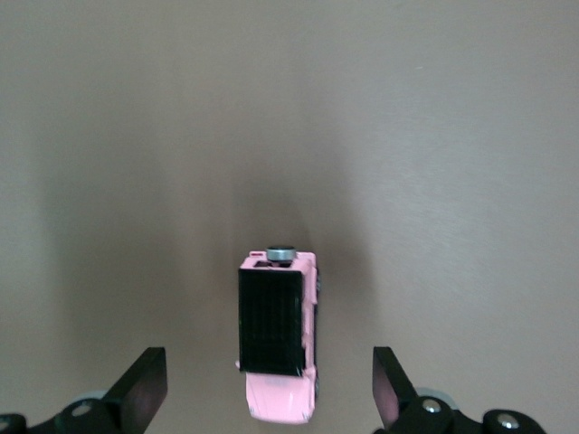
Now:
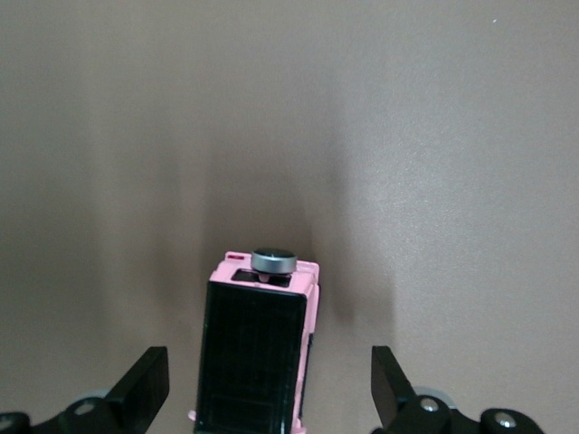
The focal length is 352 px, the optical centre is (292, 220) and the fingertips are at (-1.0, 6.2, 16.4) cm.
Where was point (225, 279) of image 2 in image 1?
[249, 267]
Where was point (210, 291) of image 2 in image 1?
[240, 275]
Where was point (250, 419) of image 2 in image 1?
[275, 358]
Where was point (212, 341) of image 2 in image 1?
[244, 308]
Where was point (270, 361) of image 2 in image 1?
[283, 317]
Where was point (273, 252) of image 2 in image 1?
[280, 247]
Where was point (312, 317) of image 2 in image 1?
[312, 290]
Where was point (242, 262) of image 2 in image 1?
[261, 257]
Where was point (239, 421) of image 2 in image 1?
[268, 359]
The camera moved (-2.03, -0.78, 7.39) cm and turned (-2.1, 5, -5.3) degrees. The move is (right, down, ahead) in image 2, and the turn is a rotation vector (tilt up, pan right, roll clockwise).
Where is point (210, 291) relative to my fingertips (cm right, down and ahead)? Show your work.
In image 1: (240, 275)
Lens distortion: small
Without the rotation = (240, 275) rotated by (2.1, -5, 5.3) degrees = (204, 256)
Disparity in y = 256 - 291 = -35 px
Pixels from centre = 256 - 220 = 36 px
Depth = (focal length · move down - pixels from centre · move ahead) / disparity = (352 · (-0.78) - 36 · 7.39) / (-35) = (-274.56 - 266.04) / (-35) = -540.6 / (-35) = 15.4 cm
Right of the camera = (x - centre x) · depth / focal length = (210 - 292) · 15.4 / 352 = -3.6 cm
Down from the camera = (y - centre y) · depth / focal length = (291 - 220) · 15.4 / 352 = 3.1 cm
From the fingertips = (right, down, depth) - fingertips = (-3.6, 3.1, 15.4) - (-1.0, 6.2, 16.4) = (-2.6, -3.1, -1.0) cm
Is that point where the fingertips would close? no
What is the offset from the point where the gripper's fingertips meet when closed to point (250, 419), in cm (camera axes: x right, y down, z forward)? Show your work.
In image 1: (275, 358)
Lens distortion: small
Without the rotation = (275, 358) rotated by (2.1, -5, 5.3) degrees = (232, 341)
Disparity in y = 341 - 419 = -78 px
Pixels from centre = 341 - 220 = 121 px
Depth = (focal length · move down - pixels from centre · move ahead) / disparity = (352 · (-0.78) - 121 · 7.39) / (-78) = (-274.56 - 894.19) / (-78) = -1168.75 / (-78) = 15.0 cm
Right of the camera = (x - centre x) · depth / focal length = (250 - 292) · 15.0 / 352 = -1.8 cm
Down from the camera = (y - centre y) · depth / focal length = (419 - 220) · 15.0 / 352 = 8.5 cm
From the fingertips = (right, down, depth) - fingertips = (-1.8, 8.5, 15.0) - (-1.0, 6.2, 16.4) = (-0.8, 2.3, -1.4) cm
Is that point where the fingertips would close? no
